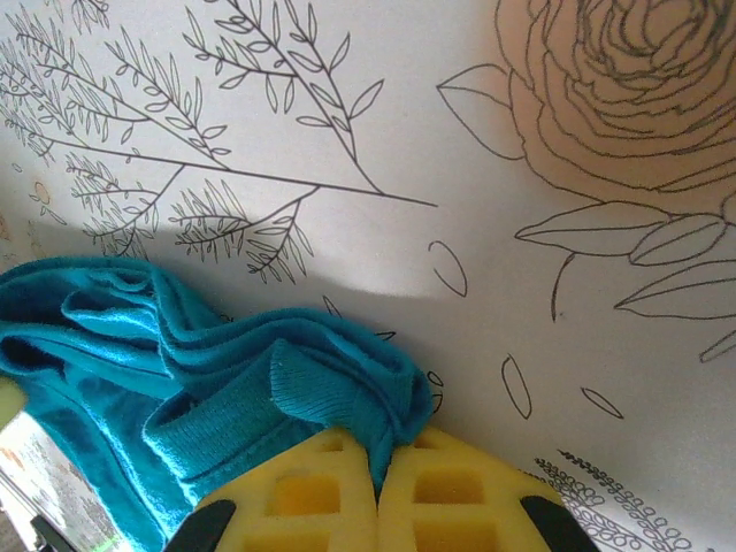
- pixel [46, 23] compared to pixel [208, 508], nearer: Pixel [208, 508]
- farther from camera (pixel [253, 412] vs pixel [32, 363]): Pixel [32, 363]
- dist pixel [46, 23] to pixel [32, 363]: 10.3 cm
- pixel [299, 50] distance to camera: 7.5 cm
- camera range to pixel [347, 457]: 7.6 cm
